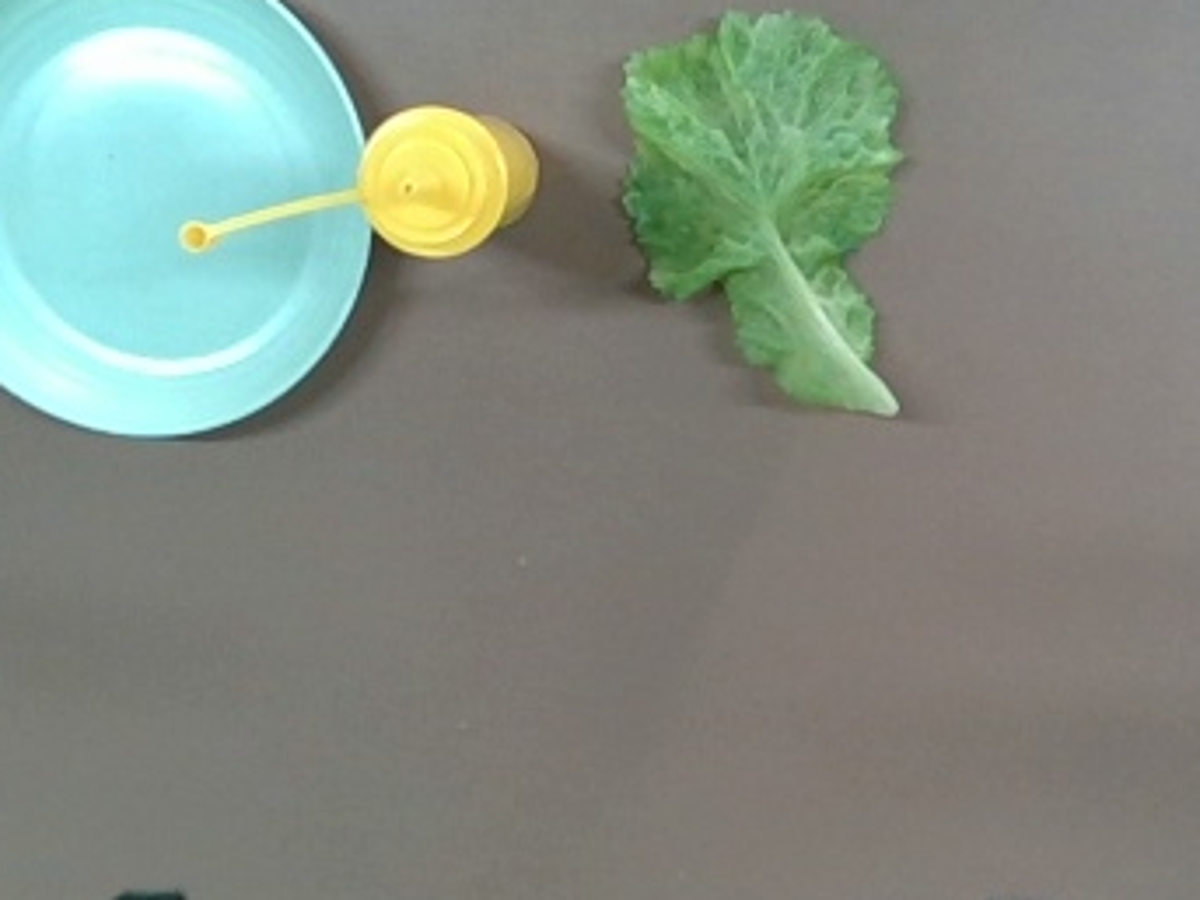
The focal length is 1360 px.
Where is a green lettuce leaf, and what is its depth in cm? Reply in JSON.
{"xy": [767, 155], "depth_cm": 54.4}
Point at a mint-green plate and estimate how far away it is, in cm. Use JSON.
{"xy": [113, 92], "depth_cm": 55.8}
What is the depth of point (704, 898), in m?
0.627
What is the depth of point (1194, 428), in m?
0.579
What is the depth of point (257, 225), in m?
0.567
